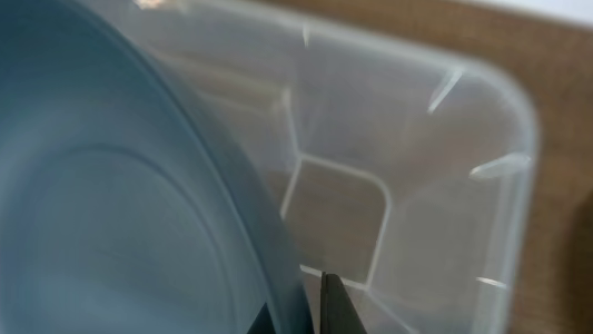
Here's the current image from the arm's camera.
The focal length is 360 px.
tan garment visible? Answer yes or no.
No
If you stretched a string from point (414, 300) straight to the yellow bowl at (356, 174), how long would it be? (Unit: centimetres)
Not in the image
Do you have the container in sight? Answer yes or no.
Yes
